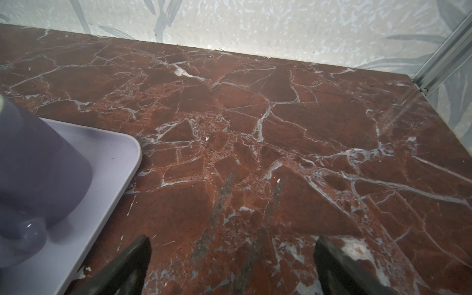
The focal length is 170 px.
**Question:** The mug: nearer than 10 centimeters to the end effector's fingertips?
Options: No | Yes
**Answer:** No

